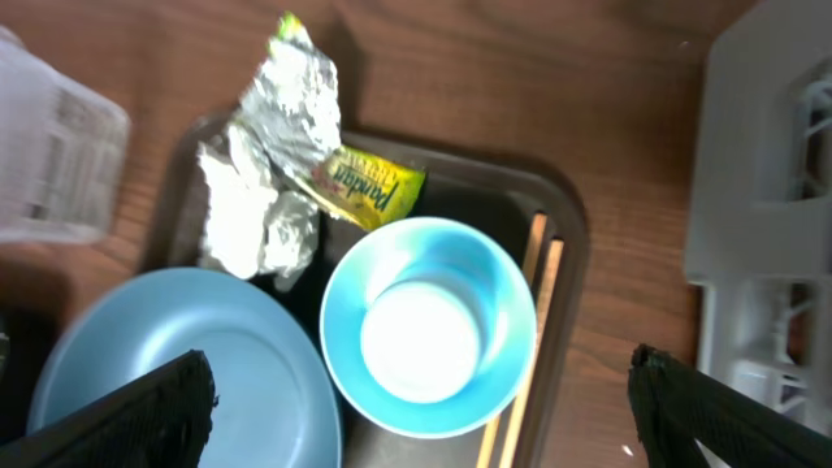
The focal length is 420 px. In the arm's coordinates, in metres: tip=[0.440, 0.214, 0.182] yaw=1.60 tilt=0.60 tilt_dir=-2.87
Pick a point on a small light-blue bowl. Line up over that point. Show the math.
Small light-blue bowl: pixel (417, 246)
Going straight down, the gripper lands at: (447, 342)
Offset right in the image ~ -0.022 m
Offset up in the image ~ 0.050 m
Image right, in the arm's axes = (cos(yaw), sin(yaw)) = (cos(1.60), sin(1.60)) = (-0.029, 1.000)
Image up, in the arm's axes = (-sin(yaw), cos(yaw)) = (-1.000, -0.029)
Move = offset right * image right + offset up * image up = -0.022 * (-0.029, 1.000) + 0.050 * (-1.000, -0.029) = (-0.049, -0.023) m
Goal = tip + move = (0.440, 0.214) + (-0.049, -0.023) = (0.391, 0.191) m
Length of the move = sqrt((-0.049)**2 + (-0.023)**2) = 0.054 m
Already lined up (within 0.02 m)? 0.054 >= 0.02, so no
